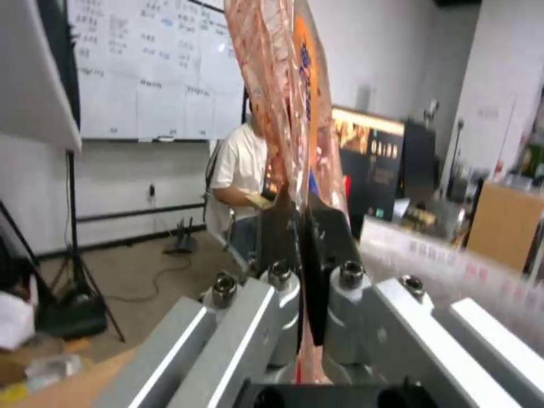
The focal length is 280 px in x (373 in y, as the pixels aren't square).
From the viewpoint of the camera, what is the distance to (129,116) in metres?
2.40

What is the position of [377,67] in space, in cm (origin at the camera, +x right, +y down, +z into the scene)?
(179.0, -171.3, 461.0)

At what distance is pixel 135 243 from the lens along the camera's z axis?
2811 millimetres

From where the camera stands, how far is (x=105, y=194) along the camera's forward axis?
99.82 inches

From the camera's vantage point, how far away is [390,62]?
187.31 inches

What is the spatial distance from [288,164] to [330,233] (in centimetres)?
3.7

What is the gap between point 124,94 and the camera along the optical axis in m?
2.35

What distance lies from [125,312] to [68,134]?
116.7cm

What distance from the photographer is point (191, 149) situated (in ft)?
9.75

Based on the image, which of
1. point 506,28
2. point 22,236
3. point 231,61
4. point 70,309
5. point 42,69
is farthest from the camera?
point 506,28

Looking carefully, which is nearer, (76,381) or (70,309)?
(76,381)

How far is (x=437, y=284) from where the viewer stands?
12.99 inches

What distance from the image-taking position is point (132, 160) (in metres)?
2.62

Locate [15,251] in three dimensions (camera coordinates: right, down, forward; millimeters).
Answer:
(-2075, 291, 2209)

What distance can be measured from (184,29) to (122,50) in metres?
0.58

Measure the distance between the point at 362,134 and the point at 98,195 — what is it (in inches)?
92.08

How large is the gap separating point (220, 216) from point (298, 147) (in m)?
1.89

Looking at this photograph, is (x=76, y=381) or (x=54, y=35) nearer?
(x=76, y=381)

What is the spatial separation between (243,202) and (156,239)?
1649 mm

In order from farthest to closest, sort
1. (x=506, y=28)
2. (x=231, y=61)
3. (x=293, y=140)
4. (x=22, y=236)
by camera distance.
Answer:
(x=506, y=28) → (x=231, y=61) → (x=22, y=236) → (x=293, y=140)

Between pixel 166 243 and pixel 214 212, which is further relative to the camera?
pixel 166 243

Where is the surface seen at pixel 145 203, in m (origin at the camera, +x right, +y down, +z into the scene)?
(-1.270, -0.005, 2.795)

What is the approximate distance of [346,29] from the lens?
397.2 centimetres
